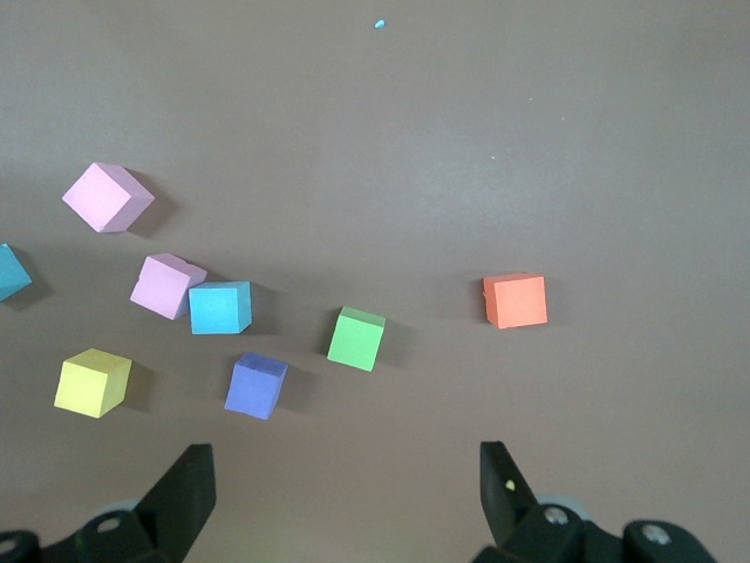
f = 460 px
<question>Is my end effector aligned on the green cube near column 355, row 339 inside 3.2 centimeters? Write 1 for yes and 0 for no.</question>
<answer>0</answer>
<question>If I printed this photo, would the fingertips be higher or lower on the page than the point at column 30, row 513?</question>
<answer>higher</answer>
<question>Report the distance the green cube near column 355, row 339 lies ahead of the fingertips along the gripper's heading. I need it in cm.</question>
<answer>around 40.0 centimeters</answer>
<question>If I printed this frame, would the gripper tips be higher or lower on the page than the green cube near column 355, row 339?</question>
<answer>lower</answer>
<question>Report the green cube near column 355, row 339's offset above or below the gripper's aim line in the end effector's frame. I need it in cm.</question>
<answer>down by 5.7 centimeters</answer>
